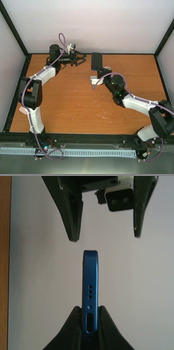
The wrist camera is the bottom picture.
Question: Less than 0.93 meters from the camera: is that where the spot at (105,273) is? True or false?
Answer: True.

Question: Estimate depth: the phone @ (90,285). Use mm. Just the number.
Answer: 76

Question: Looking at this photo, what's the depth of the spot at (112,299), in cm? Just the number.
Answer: 47.2

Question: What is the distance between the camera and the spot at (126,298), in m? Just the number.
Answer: 0.471

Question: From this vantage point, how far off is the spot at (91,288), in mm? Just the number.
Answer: 76

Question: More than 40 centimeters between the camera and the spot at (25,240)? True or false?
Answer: True.

